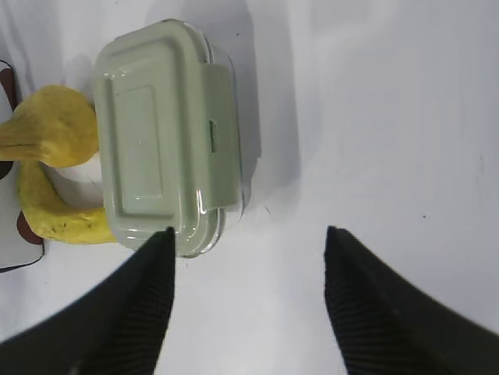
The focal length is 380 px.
(1) Should someone who says the pear appears right of the gripper in the wrist camera view be corrected?
Solution: Yes.
(2) Hand placement for shoving the pear away from the gripper: left or right side of it, from the camera's view?
Solution: Right.
